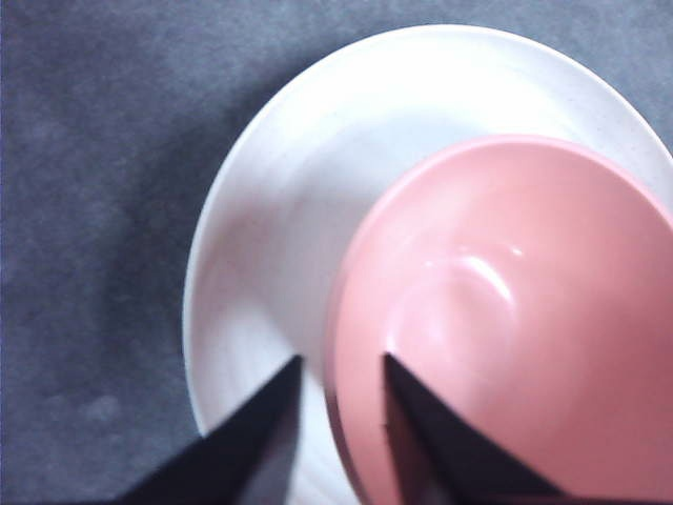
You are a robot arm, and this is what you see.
What's the length of the vector from the surface at x=181, y=115 to the surface at x=616, y=375?
A. 72 cm
B. 35 cm
C. 17 cm
C

What's the length of the vector from the surface at x=488, y=286 to the surface at x=264, y=459?
A. 12 cm
B. 1 cm
C. 6 cm
D. 3 cm
A

What's the length of the vector from the surface at x=215, y=438 to the surface at x=506, y=35?
A. 32 cm
B. 4 cm
C. 17 cm
D. 9 cm
C

Does the surface at x=506, y=35 lie beyond 10 cm of the camera?
A. No
B. Yes
B

